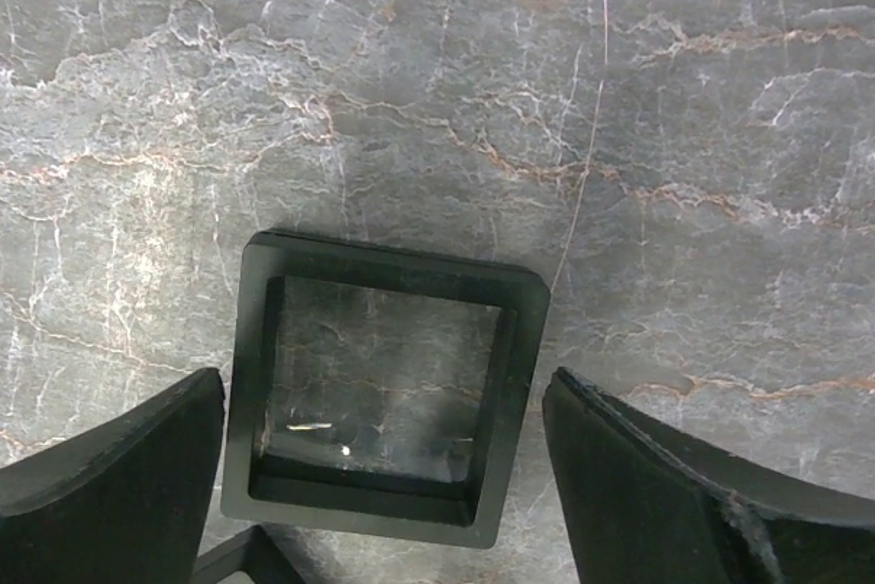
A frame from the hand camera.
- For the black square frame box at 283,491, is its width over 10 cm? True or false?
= false
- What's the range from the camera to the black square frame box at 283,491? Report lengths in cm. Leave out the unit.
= 16.5
